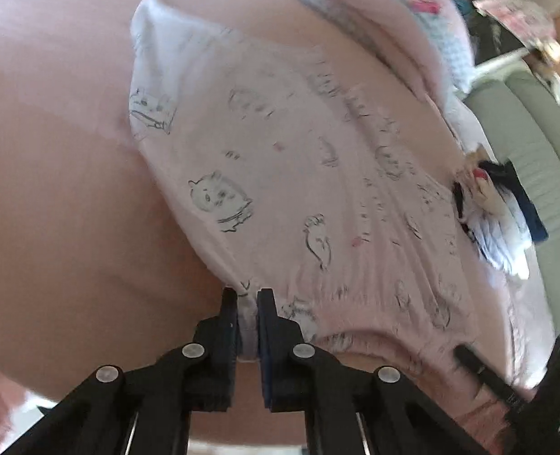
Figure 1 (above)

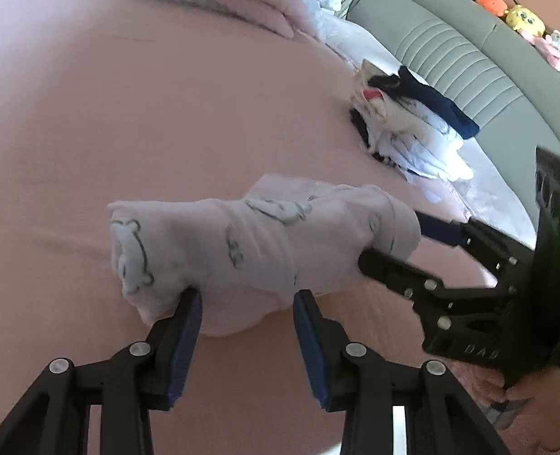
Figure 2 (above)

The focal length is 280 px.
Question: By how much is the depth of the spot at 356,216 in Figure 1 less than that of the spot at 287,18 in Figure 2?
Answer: 40.2cm

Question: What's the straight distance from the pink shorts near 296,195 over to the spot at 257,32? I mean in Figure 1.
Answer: roughly 22.8cm

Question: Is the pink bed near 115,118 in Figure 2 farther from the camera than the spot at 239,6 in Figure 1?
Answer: no

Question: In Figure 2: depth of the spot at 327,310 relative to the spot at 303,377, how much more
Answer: roughly 4.3cm

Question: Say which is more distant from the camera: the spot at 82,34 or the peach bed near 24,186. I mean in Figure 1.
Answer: the spot at 82,34

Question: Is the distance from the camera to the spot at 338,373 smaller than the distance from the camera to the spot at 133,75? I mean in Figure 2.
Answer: yes

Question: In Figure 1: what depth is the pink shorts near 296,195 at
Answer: roughly 16.7cm

